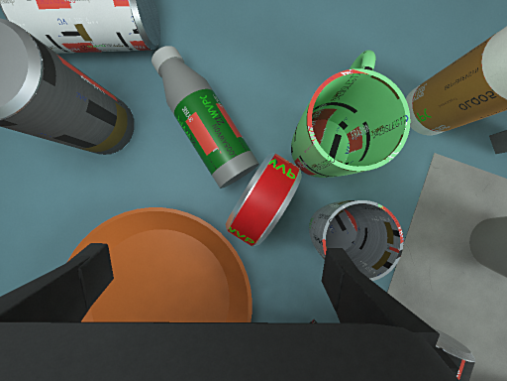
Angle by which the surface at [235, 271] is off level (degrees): 36
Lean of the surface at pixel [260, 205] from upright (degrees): 82
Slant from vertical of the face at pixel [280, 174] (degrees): 55
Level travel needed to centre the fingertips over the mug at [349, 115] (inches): 5.0
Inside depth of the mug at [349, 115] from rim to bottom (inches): 3.5
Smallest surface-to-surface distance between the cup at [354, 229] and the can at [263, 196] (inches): 1.4
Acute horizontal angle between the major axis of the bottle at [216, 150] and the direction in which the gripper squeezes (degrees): 56
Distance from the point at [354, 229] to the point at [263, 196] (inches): 5.3
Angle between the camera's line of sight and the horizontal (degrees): 88
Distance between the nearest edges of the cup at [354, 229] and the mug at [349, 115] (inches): 0.9
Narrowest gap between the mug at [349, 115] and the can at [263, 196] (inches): 0.3
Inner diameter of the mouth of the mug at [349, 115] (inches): 2.7
